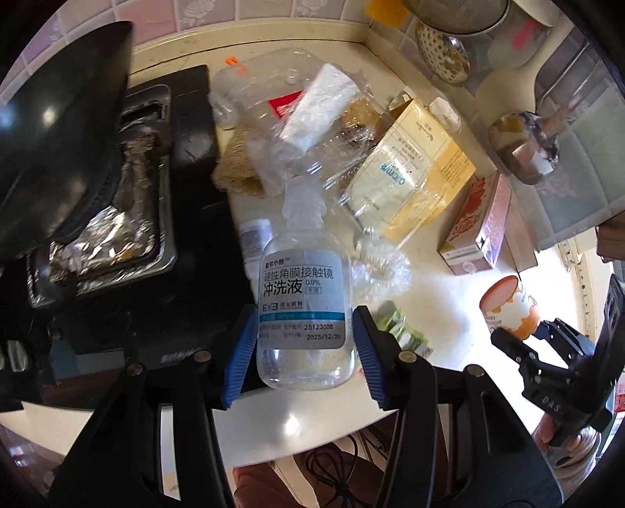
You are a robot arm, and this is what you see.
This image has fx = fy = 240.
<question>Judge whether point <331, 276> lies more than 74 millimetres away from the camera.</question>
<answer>Yes</answer>
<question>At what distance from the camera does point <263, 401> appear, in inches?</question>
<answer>Roughly 6.4 inches</answer>
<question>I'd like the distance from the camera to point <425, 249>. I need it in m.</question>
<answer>Roughly 0.230 metres</answer>
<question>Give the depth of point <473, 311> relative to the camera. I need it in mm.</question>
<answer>Roughly 222 millimetres</answer>
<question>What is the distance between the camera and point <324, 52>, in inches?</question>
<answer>Roughly 12.4 inches</answer>
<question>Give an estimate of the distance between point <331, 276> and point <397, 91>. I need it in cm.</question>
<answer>Roughly 36.2 centimetres</answer>
